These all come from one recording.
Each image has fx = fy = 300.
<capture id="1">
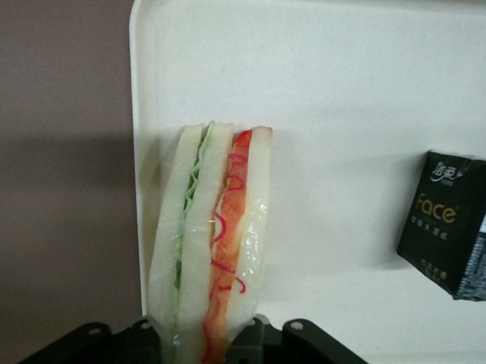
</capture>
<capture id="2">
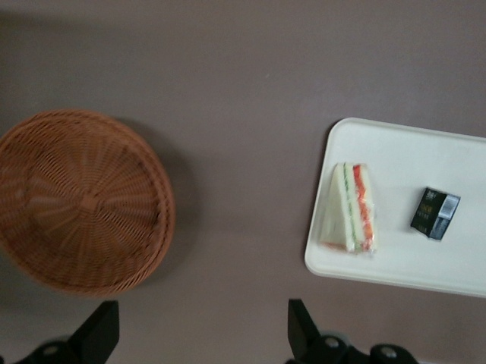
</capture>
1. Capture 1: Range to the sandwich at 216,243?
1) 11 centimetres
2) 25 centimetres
1
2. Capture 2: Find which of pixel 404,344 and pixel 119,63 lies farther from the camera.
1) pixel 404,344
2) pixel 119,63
1
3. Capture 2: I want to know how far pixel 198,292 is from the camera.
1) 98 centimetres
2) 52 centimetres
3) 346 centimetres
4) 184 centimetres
2
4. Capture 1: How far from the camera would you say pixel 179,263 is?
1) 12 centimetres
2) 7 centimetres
1
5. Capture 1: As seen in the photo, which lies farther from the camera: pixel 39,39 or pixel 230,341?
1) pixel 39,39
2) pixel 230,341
1
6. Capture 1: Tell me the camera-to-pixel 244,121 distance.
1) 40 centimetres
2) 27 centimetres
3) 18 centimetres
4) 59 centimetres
3
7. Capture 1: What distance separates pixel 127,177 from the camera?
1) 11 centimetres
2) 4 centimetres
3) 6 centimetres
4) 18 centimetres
4
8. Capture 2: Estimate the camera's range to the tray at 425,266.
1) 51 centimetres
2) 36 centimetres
1
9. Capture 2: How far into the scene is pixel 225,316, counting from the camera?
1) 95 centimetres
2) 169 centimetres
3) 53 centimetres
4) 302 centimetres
3
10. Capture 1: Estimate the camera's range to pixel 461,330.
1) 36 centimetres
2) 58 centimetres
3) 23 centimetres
3
